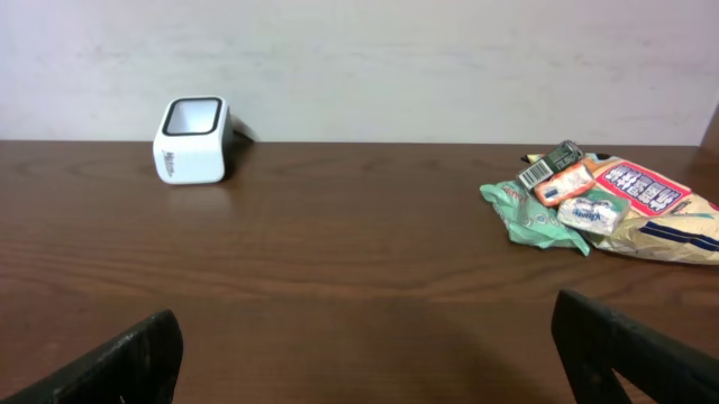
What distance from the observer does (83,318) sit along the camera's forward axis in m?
0.301

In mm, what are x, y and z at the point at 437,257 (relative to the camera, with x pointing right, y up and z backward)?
(82, -58, -368)

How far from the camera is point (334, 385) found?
253mm

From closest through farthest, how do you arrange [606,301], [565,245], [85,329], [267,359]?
[267,359]
[85,329]
[606,301]
[565,245]

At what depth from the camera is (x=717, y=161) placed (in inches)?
21.94

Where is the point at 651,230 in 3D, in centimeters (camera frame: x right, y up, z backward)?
(28.2, -2.9, -34.5)

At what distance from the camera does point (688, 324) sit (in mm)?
296

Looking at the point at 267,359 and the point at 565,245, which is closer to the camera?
the point at 267,359

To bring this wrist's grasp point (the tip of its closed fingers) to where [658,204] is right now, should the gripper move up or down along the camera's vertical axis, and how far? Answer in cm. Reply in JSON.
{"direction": "up", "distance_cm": 3.0}

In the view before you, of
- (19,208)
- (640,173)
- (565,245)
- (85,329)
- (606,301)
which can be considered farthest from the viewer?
(19,208)

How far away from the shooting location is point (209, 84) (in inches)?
22.28

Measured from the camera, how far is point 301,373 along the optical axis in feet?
0.854

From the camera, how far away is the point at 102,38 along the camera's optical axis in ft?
1.753

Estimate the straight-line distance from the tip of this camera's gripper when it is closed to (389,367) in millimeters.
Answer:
192

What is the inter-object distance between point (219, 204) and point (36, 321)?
202mm

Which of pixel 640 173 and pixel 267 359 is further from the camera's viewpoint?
pixel 640 173

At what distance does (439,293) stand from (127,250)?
1.043ft

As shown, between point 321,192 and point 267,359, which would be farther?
point 321,192

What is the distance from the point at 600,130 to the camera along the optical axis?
1.942 feet

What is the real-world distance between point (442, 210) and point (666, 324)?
0.228 metres

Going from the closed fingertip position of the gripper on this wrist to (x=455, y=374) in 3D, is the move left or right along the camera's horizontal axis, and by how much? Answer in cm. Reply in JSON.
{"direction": "right", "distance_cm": 7.1}

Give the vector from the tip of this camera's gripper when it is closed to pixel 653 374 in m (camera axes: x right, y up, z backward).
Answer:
(0.050, 0.006, 0.034)

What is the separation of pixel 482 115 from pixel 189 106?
0.444m

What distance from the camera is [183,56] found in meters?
0.544

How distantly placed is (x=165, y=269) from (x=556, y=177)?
403mm

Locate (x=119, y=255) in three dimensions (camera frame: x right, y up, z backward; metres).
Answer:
(-0.242, -0.056, -0.369)

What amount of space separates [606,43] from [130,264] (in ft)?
2.212
